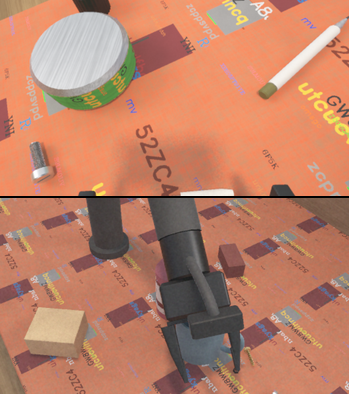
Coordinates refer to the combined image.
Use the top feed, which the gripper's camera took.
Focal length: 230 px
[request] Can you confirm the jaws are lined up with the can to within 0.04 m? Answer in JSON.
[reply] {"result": false}
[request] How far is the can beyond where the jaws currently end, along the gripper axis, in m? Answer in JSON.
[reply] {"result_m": 0.103}
